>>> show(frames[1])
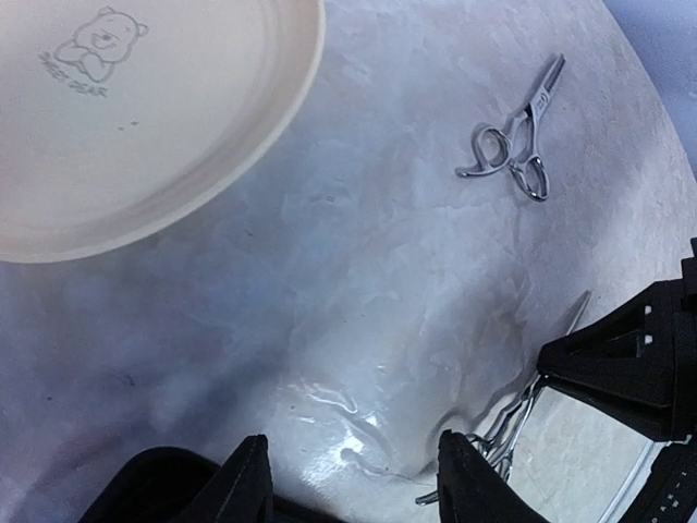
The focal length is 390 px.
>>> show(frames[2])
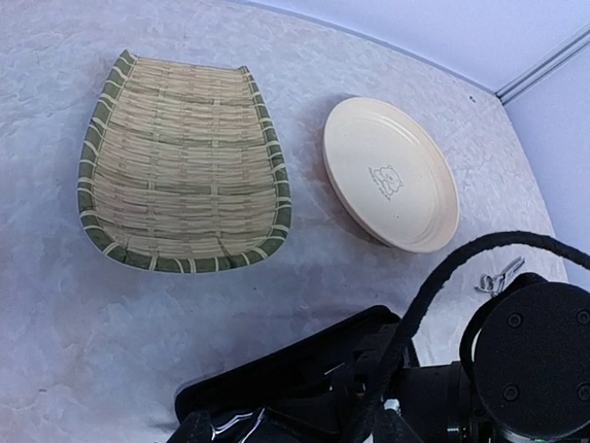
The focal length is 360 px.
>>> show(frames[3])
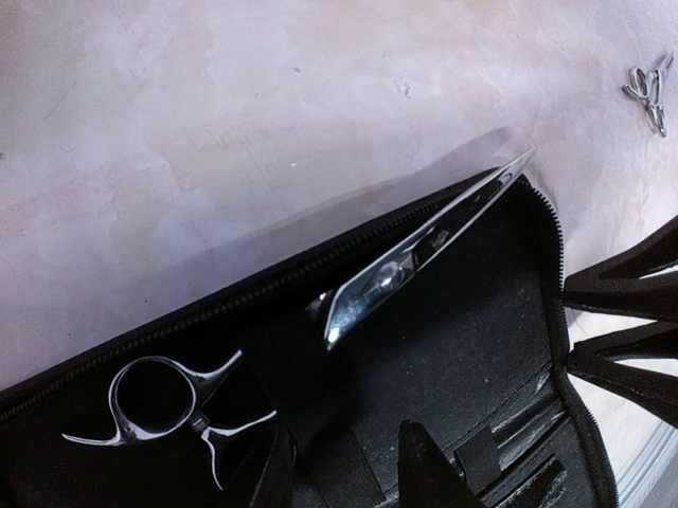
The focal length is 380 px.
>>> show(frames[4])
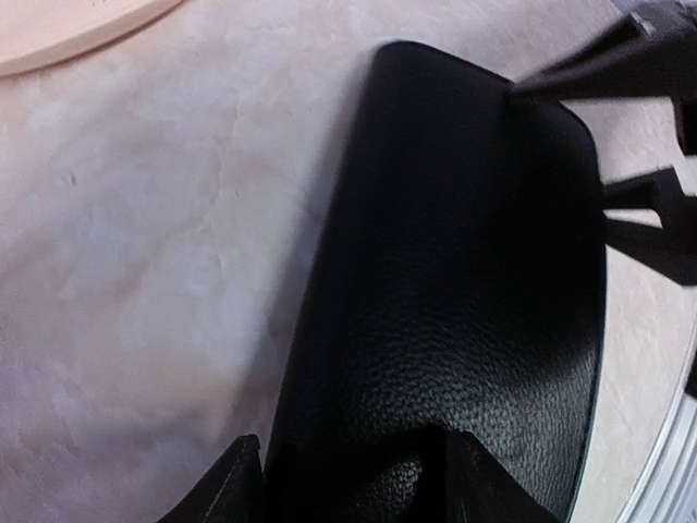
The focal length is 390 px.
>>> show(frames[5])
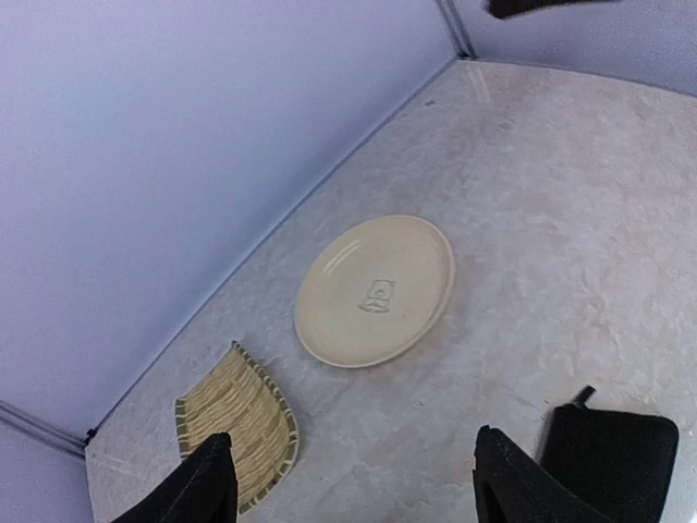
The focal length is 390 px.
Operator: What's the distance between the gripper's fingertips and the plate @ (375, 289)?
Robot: 0.357 meters
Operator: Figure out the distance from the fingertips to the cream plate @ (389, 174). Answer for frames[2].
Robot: 0.367 meters
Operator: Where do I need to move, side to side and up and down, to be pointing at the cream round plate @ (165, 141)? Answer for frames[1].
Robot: left by 0.073 meters, up by 0.071 meters
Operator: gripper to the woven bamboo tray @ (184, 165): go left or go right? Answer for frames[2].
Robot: left
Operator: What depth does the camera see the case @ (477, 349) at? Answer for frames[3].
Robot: 0.125 meters
